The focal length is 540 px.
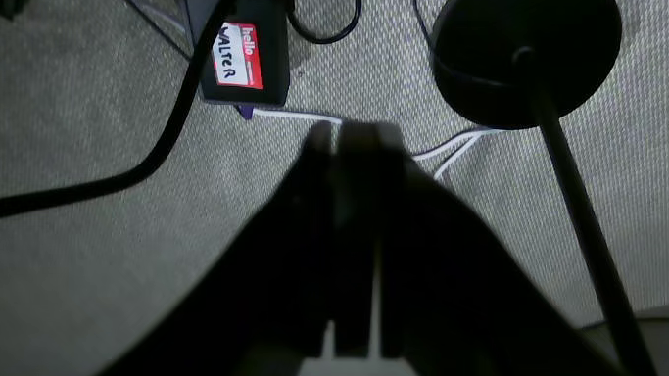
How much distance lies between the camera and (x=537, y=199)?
2.655 ft

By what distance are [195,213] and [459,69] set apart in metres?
0.471

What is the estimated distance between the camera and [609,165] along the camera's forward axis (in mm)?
758

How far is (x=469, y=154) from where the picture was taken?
762mm

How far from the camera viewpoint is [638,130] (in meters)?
0.713

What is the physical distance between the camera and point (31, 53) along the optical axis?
2.292ft

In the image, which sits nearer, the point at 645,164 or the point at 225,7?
the point at 225,7

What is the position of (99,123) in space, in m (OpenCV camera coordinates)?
(-0.322, -0.087, 0.764)

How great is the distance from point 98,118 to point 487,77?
20.57 inches

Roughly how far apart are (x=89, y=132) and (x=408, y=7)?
47.2cm

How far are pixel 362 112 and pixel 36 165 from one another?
493 mm

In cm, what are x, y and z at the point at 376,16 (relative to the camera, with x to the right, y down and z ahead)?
(5.1, -20.1, 63.8)

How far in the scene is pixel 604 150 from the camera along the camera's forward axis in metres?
0.740

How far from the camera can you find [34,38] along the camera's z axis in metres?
0.686

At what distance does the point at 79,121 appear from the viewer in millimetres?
763

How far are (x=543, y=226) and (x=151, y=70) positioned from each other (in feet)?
2.044

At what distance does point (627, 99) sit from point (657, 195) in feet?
0.657

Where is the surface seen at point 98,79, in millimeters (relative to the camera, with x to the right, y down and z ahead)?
(-303, -139, 719)

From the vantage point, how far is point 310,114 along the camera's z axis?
0.730m

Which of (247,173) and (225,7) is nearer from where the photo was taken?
(225,7)
